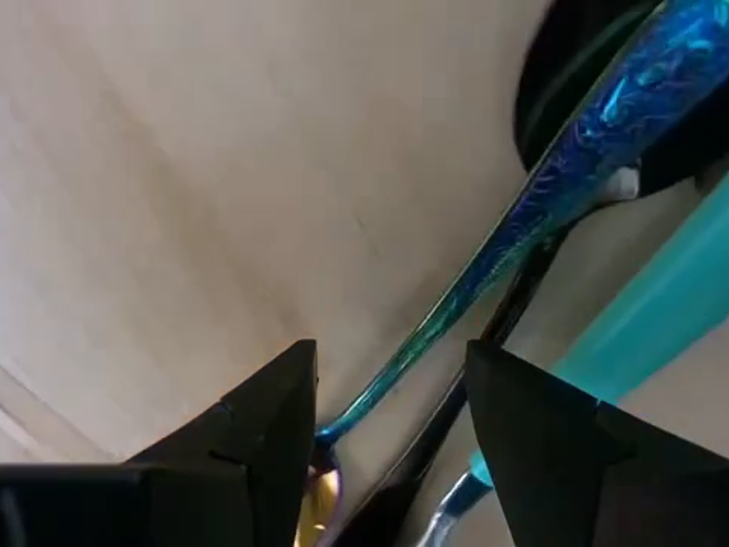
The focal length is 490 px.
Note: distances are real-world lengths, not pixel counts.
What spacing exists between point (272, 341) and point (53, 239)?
0.06 m

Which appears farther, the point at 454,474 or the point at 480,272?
the point at 454,474

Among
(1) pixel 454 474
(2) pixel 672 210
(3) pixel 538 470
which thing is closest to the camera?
(3) pixel 538 470

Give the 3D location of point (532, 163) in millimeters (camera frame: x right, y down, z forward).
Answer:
(33, -22, 98)

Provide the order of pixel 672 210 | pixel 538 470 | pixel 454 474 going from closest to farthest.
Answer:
pixel 538 470, pixel 672 210, pixel 454 474

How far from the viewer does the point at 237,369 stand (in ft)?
0.41

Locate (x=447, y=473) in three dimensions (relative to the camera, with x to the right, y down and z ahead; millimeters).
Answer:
(23, 55, 136)

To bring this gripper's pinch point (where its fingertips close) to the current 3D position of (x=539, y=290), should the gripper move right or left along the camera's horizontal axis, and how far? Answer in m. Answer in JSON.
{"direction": "right", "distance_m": 0.032}

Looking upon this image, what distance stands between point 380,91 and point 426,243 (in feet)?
0.11

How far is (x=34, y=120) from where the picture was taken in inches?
3.87

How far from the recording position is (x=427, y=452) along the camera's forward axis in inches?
5.21

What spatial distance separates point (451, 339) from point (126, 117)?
86 millimetres

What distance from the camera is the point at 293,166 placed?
101 mm

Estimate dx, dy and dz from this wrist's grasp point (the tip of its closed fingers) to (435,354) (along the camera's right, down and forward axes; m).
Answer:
(0.010, 0.000, 0.011)

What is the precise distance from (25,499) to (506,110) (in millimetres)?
93

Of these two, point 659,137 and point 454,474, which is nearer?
point 659,137

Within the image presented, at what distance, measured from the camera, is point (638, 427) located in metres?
0.07

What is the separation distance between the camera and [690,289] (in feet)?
0.32

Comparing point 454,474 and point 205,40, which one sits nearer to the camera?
point 205,40

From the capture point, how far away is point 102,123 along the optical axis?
3.87 inches

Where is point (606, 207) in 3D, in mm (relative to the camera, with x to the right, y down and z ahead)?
(50, -14, 102)

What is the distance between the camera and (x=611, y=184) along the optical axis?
0.09 metres

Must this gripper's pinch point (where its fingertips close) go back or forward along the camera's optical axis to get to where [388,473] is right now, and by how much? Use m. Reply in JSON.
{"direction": "forward", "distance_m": 0.028}

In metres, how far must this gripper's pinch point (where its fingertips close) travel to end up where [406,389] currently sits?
0.02

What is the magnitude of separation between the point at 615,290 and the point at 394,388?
5.6cm

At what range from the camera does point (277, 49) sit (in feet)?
0.30

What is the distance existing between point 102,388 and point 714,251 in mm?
145
